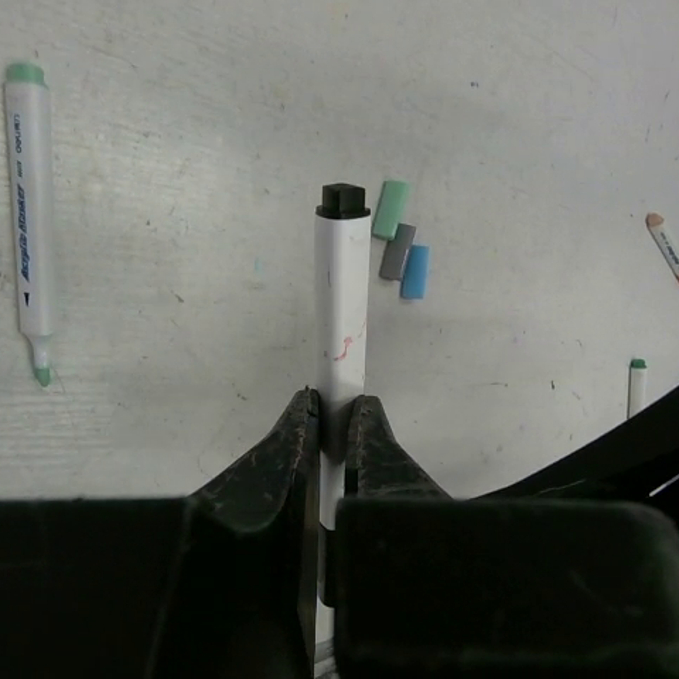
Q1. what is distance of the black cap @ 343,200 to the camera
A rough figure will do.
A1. 5 inches

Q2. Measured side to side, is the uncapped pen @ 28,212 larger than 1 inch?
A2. no

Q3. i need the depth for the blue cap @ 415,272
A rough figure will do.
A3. 12 inches

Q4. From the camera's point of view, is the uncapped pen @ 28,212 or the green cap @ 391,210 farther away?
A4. the green cap

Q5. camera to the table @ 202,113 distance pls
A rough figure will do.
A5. 9 inches

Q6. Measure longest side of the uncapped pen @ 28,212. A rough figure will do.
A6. 4 inches

